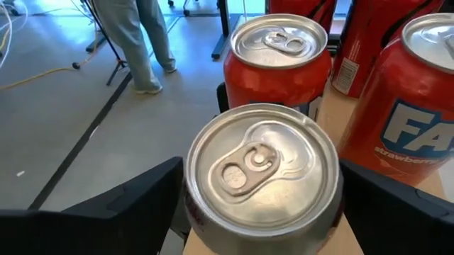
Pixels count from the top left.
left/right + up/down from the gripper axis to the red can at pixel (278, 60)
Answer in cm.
Shift 1.5 centimeters to the right and 4.9 centimeters up.
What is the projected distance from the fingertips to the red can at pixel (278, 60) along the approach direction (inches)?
I'd say 1.0 inches.
